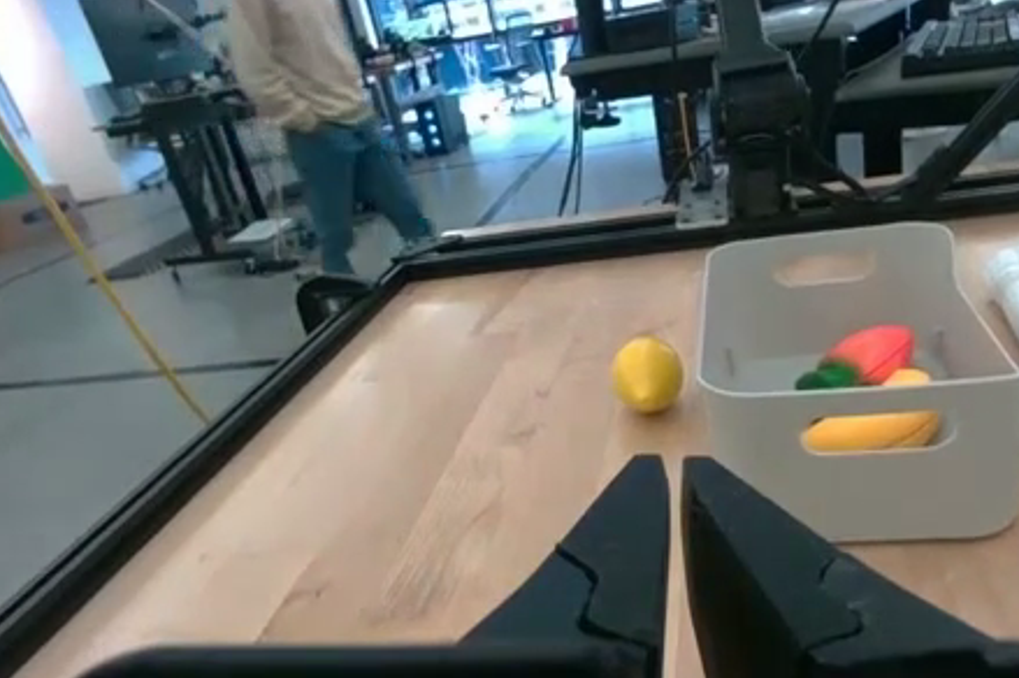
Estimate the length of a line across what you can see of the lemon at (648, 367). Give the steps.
Actual size ~ 4.5 cm
Endpoints: (648, 337), (648, 412)
Size in pixels = 412 - 337 = 75 px
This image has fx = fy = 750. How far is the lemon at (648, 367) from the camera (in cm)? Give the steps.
Distance from the camera = focal length * actual size / size in pixels = 750 * 4.5 / 75 = 45.0 cm
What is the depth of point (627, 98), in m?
1.164
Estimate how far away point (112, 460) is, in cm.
245.4
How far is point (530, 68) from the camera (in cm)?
491.9
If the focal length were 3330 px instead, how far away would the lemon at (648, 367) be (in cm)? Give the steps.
Distance from the camera = focal length * actual size / size in pixels = 3330 * 4.5 / 75 = 199.8 cm
